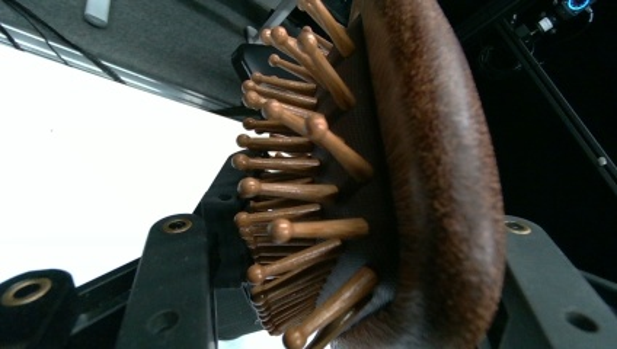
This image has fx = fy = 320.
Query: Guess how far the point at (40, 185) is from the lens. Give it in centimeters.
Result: 25.9 cm
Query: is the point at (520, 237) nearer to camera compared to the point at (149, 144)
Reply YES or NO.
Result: YES
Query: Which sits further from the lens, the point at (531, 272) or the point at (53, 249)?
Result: the point at (53, 249)
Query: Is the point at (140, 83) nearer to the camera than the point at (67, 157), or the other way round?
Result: the point at (67, 157)
